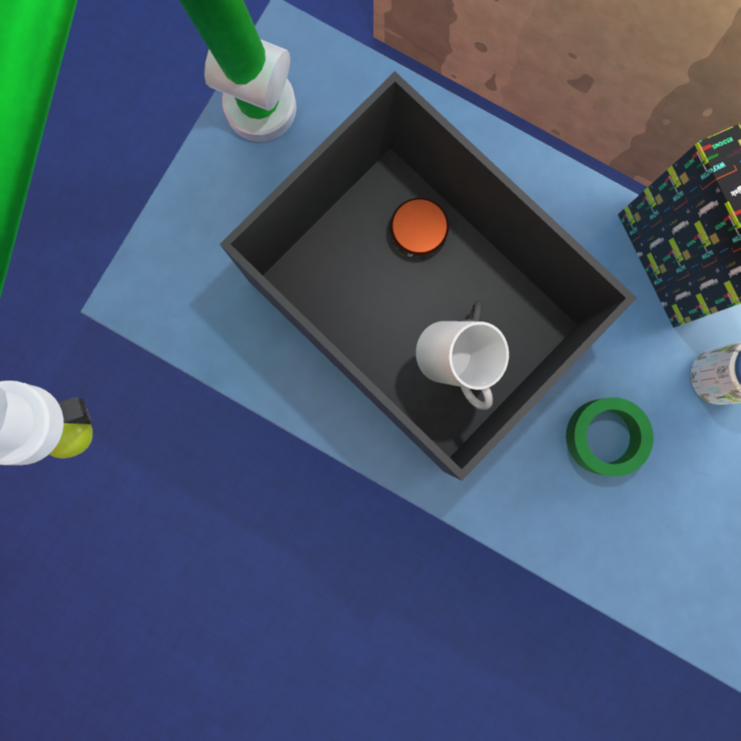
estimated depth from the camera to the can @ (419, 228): 1.10 m.
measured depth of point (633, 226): 1.11 m.
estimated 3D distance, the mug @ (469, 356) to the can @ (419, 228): 0.22 m.
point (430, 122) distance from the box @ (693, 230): 0.35 m.
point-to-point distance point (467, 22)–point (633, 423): 0.95 m.
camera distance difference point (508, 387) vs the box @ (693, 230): 0.16 m.
